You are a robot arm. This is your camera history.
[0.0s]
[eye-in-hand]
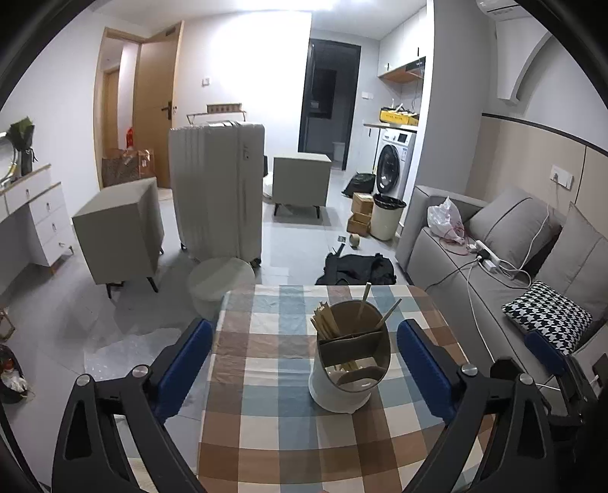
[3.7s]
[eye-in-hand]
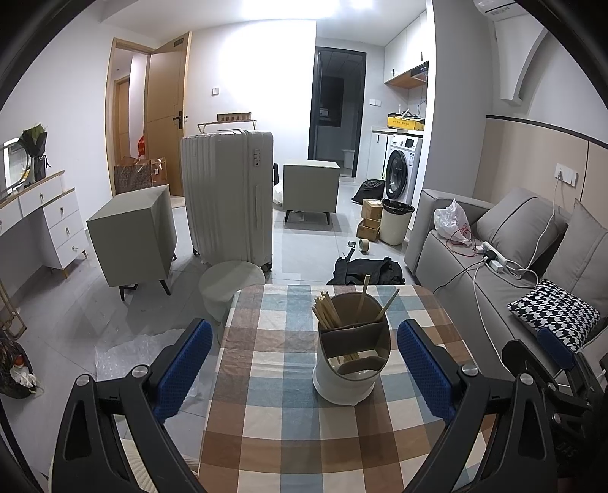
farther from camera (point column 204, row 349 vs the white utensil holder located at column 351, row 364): white utensil holder located at column 351, row 364
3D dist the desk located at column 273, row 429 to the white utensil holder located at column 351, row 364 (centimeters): 17.3
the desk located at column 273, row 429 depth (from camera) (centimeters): 31.0
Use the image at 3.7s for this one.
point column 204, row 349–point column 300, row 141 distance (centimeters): 287.3
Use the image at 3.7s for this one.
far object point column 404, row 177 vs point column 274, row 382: point column 404, row 177
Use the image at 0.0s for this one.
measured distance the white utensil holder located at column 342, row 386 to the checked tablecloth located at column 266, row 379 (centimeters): 16.0
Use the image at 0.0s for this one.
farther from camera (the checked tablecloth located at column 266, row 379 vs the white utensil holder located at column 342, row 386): checked tablecloth
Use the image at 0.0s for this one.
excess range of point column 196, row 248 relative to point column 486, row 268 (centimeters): 33.2
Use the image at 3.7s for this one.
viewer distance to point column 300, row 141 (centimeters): 257.8
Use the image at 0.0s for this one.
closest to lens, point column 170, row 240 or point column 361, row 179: point column 170, row 240
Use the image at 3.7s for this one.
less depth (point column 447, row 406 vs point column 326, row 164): point column 447, row 406
